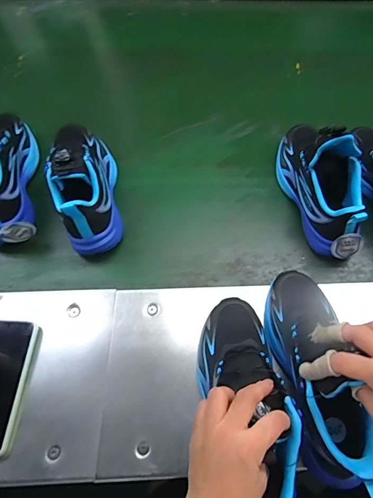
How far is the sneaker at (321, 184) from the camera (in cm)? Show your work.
Edges: (314, 128), (328, 258)
Real size across the line of sight ≈ 20.6 cm
Apparent size = sqrt((328 - 314)^2 + (258 - 128)^2) = 131 px
Focal length ≈ 370 px
Depth = focal length * real size / apparent size = 370 * 20.6 / 131 = 58.2 cm
